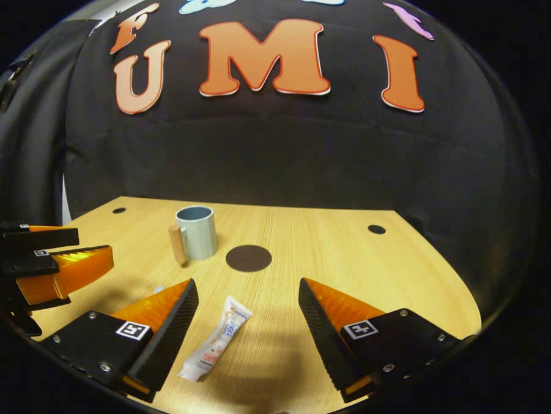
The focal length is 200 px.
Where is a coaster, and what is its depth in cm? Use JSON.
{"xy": [249, 258], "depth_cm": 35.1}
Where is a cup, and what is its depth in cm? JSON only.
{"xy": [196, 232], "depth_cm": 32.4}
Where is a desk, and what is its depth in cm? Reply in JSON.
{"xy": [373, 279], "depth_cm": 26.0}
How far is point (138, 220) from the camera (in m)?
0.514
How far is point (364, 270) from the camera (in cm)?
28.6
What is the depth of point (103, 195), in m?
0.708
